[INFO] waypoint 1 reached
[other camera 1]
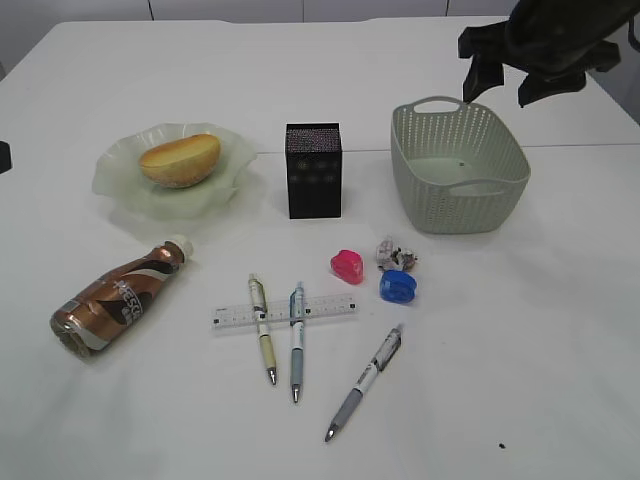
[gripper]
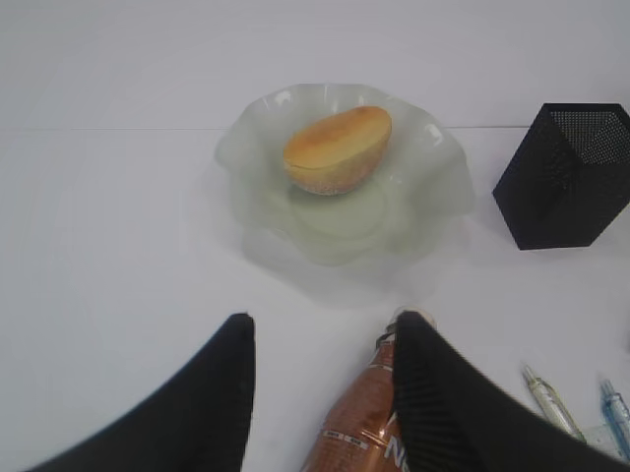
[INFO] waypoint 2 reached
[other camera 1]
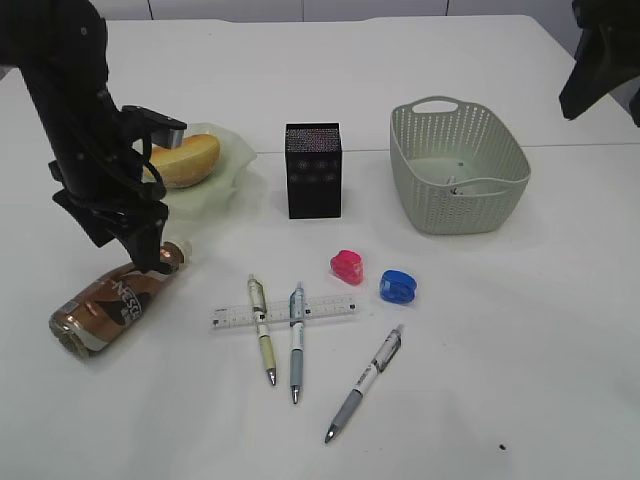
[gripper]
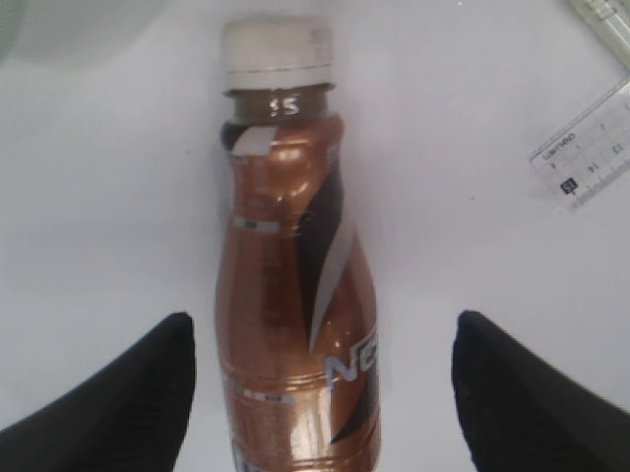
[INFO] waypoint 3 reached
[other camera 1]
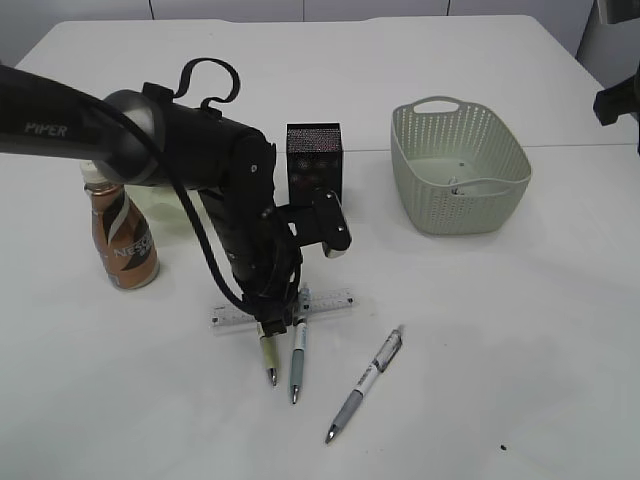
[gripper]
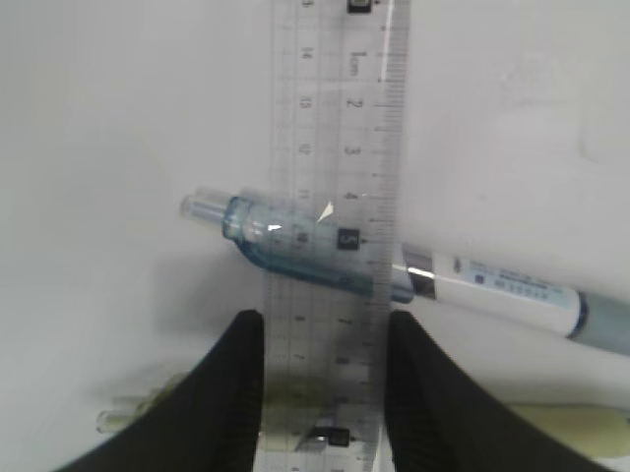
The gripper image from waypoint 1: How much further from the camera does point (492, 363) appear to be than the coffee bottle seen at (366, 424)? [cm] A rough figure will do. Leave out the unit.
9
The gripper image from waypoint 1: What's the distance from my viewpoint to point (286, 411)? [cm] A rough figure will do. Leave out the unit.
33
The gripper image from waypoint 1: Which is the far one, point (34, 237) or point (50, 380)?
point (34, 237)
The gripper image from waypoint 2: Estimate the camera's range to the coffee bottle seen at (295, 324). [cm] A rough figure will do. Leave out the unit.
14
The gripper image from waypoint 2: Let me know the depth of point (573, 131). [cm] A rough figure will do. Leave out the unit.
17
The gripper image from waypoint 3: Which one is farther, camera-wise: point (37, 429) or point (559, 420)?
point (37, 429)
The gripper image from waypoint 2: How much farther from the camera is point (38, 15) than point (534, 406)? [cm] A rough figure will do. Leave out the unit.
8
